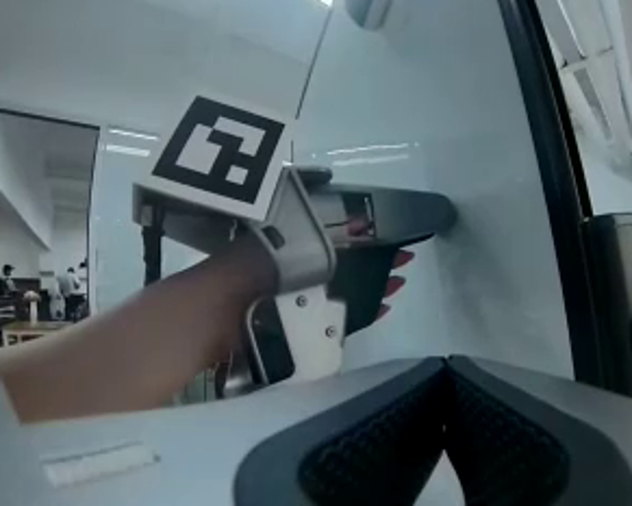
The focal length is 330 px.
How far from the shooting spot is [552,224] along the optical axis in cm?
13.1

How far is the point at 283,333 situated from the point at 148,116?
10.030 feet

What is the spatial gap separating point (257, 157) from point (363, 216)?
6.8 centimetres

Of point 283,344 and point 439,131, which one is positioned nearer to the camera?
point 283,344

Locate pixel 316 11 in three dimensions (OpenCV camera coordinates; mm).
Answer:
(-140, -2035, 2454)

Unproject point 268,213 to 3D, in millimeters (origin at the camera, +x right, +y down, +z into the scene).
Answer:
(-22, -18, 157)

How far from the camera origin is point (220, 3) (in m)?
2.420

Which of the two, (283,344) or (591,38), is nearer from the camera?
(283,344)

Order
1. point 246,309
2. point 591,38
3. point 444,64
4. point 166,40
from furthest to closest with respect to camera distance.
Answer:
point 166,40 > point 591,38 > point 444,64 > point 246,309

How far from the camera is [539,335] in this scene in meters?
0.152

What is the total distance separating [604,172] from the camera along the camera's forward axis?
78.27 inches

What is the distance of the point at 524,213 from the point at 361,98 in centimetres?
34.3

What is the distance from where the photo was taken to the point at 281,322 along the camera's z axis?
6.75 inches

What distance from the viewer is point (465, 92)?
19.6 cm

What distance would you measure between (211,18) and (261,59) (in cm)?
62.0

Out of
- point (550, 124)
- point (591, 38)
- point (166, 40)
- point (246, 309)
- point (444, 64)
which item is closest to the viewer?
point (550, 124)

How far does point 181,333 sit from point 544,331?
19.2cm

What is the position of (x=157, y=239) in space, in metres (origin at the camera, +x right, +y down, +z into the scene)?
(-0.090, -0.005, 0.193)

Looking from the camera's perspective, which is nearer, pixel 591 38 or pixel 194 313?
pixel 194 313

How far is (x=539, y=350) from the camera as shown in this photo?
0.153 m

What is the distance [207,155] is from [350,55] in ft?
1.404

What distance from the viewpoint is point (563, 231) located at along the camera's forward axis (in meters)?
0.123

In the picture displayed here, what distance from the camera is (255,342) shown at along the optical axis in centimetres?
17.2
